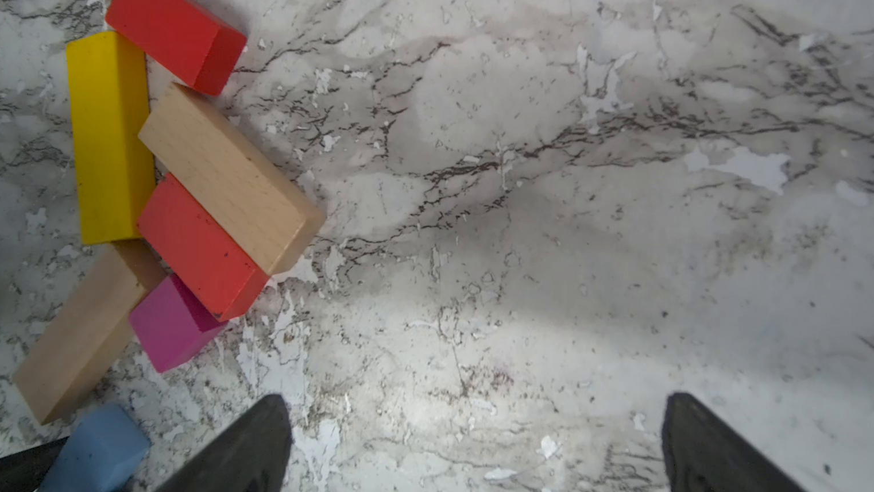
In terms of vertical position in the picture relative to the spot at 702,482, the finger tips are further up.
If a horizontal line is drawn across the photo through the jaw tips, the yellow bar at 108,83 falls above it.
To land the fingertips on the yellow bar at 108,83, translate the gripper 168 millimetres to the left, 52 millimetres up and 120 millimetres forward.
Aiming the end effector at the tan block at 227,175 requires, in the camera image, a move up.
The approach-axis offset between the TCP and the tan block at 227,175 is 89 millimetres.
